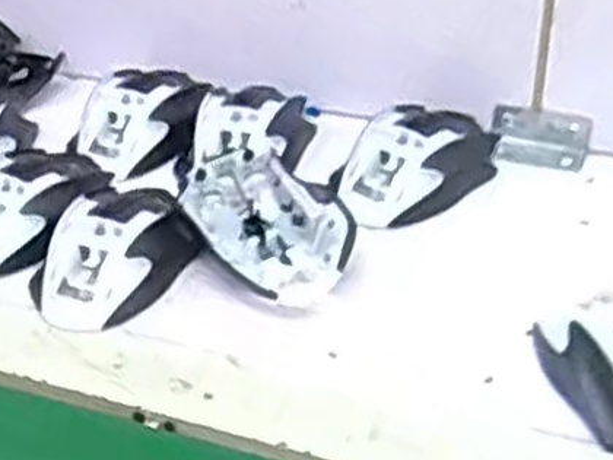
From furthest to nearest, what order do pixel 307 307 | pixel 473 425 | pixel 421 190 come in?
pixel 421 190 > pixel 307 307 > pixel 473 425

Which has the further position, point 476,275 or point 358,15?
point 358,15

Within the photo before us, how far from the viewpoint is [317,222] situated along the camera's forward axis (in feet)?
1.913

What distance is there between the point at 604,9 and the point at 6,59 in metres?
0.414

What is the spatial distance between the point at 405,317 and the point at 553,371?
0.086m

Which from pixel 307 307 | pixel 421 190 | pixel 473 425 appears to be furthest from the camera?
pixel 421 190

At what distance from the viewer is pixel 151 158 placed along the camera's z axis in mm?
679

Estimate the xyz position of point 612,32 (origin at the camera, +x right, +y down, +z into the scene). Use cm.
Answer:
(17.6, -11.3, 63.4)

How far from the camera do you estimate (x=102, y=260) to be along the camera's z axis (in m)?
0.564

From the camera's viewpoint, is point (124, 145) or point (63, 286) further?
point (124, 145)

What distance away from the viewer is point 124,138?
68.3 centimetres

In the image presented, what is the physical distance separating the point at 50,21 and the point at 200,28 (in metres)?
0.122

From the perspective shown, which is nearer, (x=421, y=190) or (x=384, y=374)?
(x=384, y=374)

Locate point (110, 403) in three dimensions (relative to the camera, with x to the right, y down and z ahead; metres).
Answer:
(-0.097, 0.085, 0.515)

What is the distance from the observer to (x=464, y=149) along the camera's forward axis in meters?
0.652

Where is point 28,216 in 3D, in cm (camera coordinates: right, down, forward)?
(-15.9, -0.8, 60.2)

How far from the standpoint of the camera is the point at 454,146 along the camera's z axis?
2.109ft

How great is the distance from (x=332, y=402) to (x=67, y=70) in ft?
1.279

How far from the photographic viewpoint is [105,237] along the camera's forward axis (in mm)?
573

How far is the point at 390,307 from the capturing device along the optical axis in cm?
56.7

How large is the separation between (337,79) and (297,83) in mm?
29

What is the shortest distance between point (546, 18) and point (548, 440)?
26.8cm

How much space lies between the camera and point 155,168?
67.8cm
